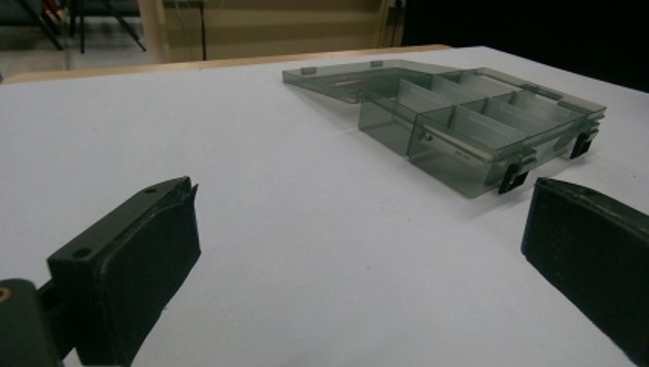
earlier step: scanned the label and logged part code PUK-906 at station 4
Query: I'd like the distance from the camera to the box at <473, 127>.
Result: Depth: 269 mm.
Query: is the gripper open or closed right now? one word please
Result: open
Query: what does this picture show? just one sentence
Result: it shows a translucent grey compartment organizer on a white table, seen from between two black gripper fingers.
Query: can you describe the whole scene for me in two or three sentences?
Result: a see-through grey plastic case with divided compartments and black latches sits on a white tabletop. two black gripper fingers come in from the left and right edges of the view. behind the table there's some light wooden furniture and a dark area on the right.
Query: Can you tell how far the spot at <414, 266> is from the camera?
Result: Estimated at 182 mm.
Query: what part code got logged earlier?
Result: it was PUK-906
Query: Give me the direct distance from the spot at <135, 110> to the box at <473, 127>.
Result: My estimate is 296 mm.
